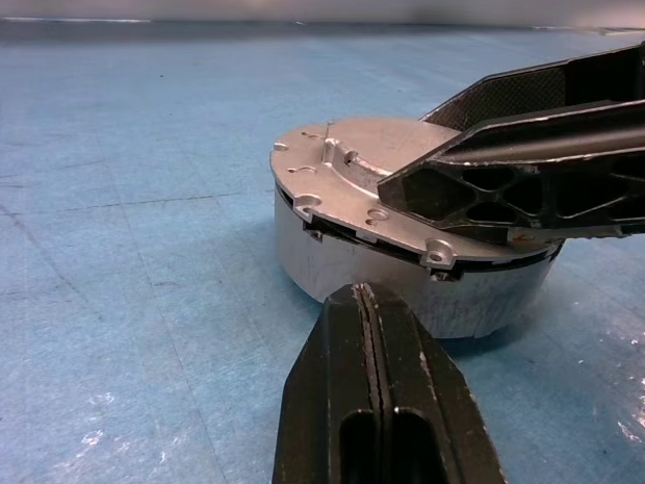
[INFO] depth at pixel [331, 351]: 69 mm
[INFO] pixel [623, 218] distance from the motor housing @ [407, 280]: 47 mm
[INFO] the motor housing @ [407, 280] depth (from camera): 102 mm
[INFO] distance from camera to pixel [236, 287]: 141 mm
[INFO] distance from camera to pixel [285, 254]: 124 mm
